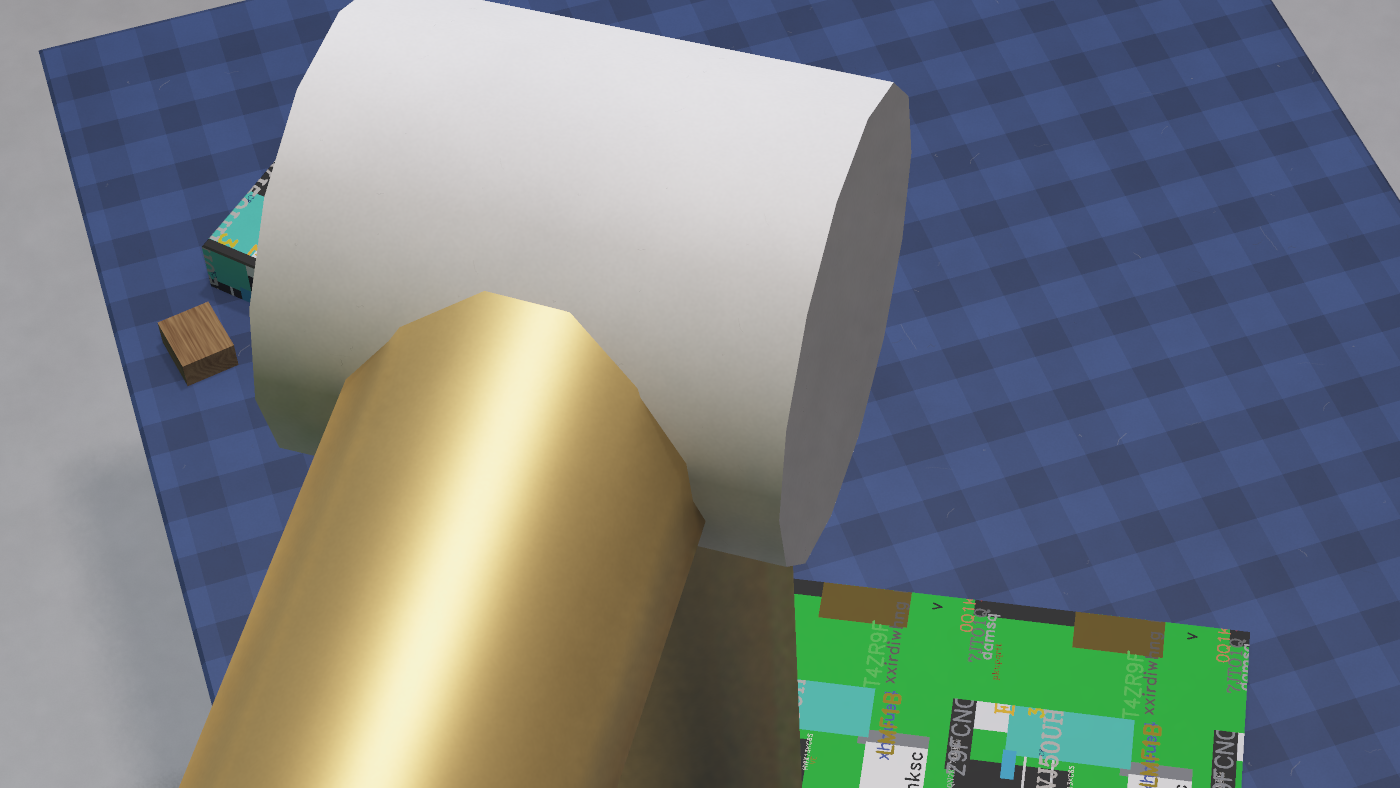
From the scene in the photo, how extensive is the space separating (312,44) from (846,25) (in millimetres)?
255

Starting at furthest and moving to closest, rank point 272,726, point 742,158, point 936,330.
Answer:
point 936,330 → point 742,158 → point 272,726

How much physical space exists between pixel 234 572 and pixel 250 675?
712mm

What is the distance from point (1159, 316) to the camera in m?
1.307

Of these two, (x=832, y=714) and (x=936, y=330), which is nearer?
(x=832, y=714)

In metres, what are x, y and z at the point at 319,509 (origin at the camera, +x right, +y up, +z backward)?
(-0.070, -0.021, -0.548)

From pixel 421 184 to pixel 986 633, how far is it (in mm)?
665

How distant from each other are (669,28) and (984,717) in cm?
41.7

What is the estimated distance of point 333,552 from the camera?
53.8 cm

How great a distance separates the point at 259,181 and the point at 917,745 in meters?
0.404

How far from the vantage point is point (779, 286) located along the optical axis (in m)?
0.546

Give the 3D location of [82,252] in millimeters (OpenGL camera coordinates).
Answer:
(-458, 105, -2213)

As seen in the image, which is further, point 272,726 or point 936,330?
point 936,330

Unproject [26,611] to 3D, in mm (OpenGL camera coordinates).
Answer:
(-454, -147, -2014)

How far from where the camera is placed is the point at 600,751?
1.766 ft

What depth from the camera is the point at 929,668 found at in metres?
1.181

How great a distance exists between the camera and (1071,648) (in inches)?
46.66

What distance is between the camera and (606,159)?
0.557m

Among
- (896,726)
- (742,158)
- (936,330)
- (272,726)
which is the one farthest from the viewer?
(936,330)

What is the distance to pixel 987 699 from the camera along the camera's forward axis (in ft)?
3.843

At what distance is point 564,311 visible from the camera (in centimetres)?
55.5

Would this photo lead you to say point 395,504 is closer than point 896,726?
Yes

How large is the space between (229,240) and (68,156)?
4.79 inches
